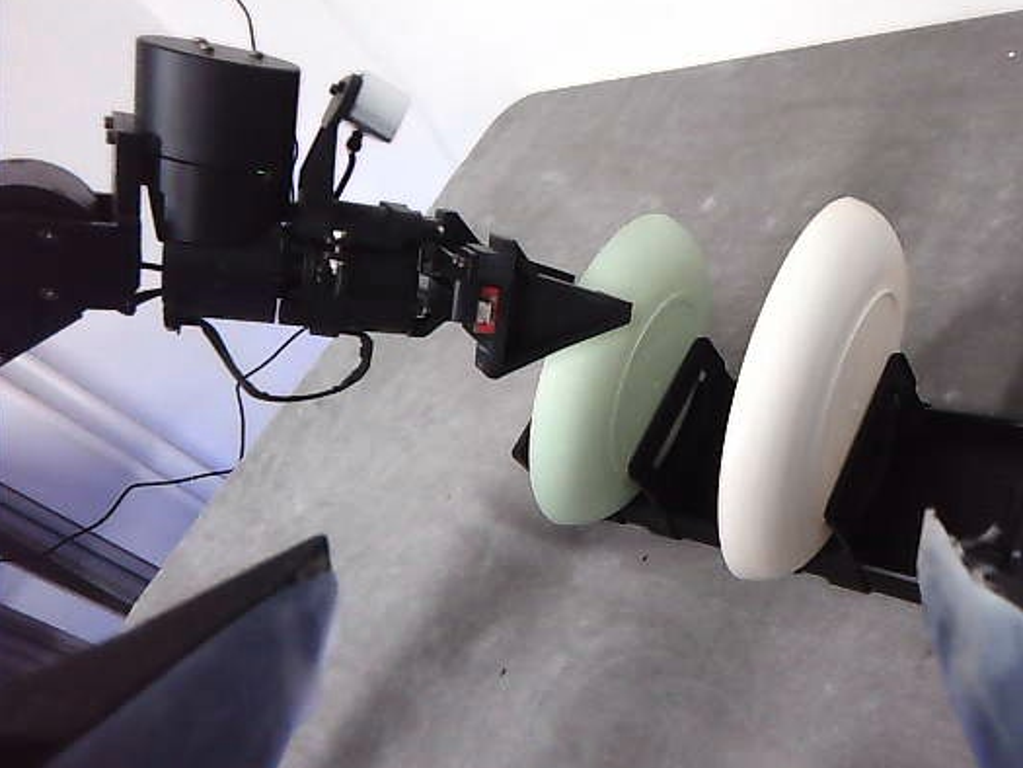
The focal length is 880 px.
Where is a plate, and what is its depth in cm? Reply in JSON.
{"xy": [605, 384], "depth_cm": 46.8}
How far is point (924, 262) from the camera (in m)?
0.609
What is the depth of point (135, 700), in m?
0.084
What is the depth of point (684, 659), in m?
0.521
